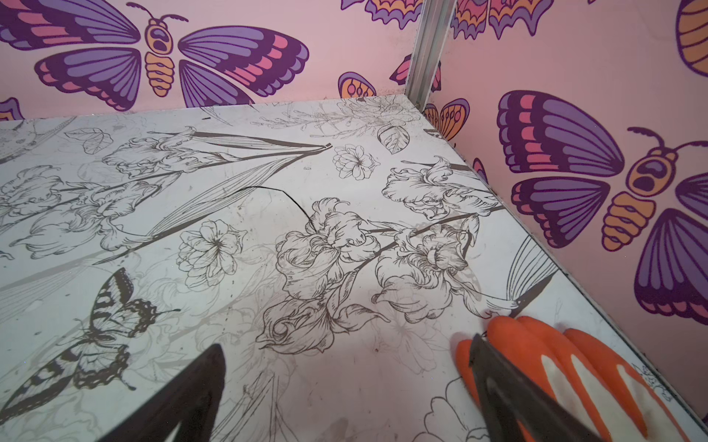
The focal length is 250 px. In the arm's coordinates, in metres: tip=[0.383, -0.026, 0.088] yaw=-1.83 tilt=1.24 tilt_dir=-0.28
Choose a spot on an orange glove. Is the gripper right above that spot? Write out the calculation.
Orange glove: at (581, 373)
Spot straight below the gripper: (337, 401)
Gap right in the picture ≈ 0.145 m
Gap up in the picture ≈ 0.010 m
Picture right, in the arm's axes = (cos(yaw), sin(yaw)) = (cos(-1.83), sin(-1.83)) = (-0.256, -0.967)
Picture up, in the arm's axes = (-sin(yaw), cos(yaw)) = (0.967, -0.256)
Move = gap right × picture right + gap up × picture up = 0.145 × (-0.256, -0.967) + 0.010 × (0.967, -0.256) = (-0.027, -0.143) m
Goal = tip + move = (0.383, -0.026) + (-0.027, -0.143) = (0.356, -0.169) m
Distance to move = √((-0.027)² + (-0.143)²) = 0.146 m
Lined up (within 0.02 m)? 0.146 ≥ 0.02, so no
